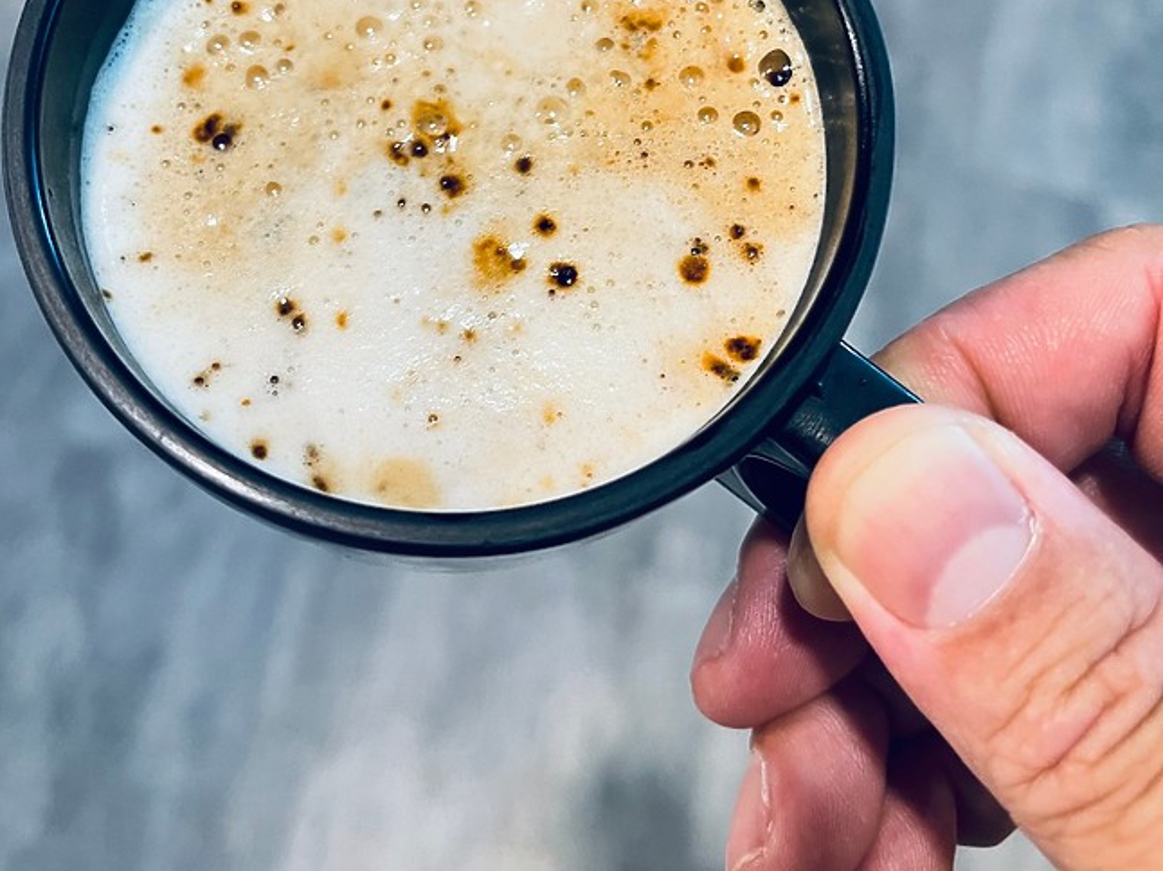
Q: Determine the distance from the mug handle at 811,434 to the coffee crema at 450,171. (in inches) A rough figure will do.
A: 2
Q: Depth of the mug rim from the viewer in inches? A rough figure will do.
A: 7
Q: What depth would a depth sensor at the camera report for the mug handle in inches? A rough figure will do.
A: 8
